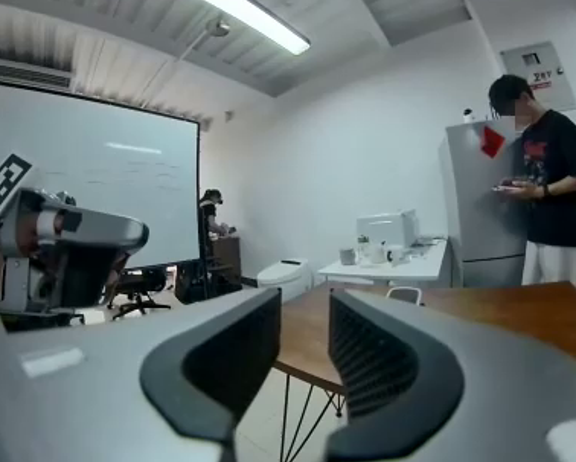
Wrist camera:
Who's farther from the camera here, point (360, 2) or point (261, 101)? point (261, 101)
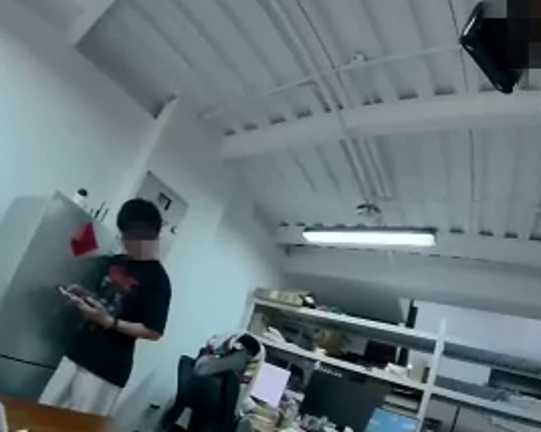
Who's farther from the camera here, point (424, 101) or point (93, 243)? point (424, 101)
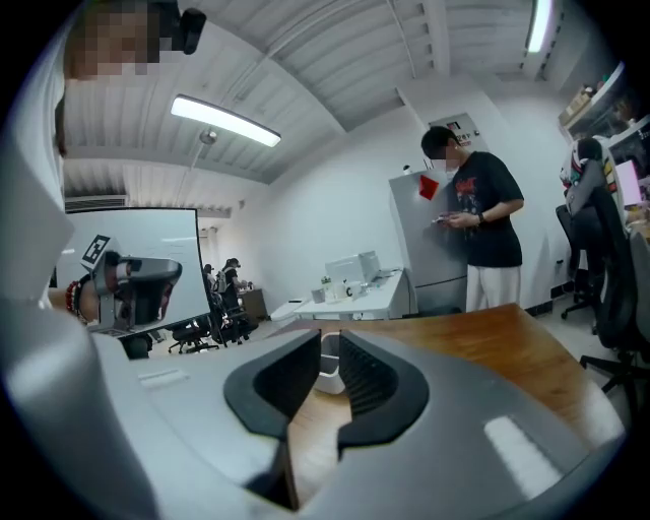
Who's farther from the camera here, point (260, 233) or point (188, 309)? point (260, 233)
